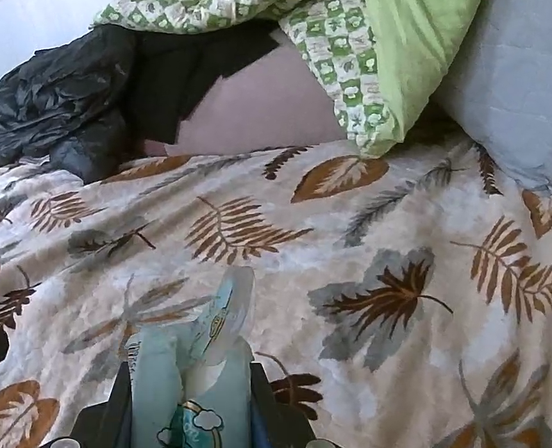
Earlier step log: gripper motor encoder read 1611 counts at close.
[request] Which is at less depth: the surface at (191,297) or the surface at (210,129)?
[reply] surface at (191,297)
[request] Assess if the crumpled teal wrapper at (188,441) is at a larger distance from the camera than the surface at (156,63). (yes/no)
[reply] No.
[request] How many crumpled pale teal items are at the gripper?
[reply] There is one.
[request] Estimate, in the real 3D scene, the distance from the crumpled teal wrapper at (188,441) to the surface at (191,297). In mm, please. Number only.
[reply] 338
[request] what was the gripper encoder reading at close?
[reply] It read 1611 counts.
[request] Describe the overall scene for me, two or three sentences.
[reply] The camera looks across a light fabric surface printed with brown and grey leaves and ferns. A pale teal item sits at the gripper at the bottom of the view. Toward the back there's a crumpled black item on the left, a dull pink surface in the middle, and green-and-white patterned fabric hanging in from the top.
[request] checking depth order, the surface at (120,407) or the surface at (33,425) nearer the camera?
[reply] surface at (120,407)
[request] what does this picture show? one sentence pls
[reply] A wrist or gripper camera view of a pale teal item at the gripper, over leaf-print fabric with a crumpled black item and green patterned cloth behind.
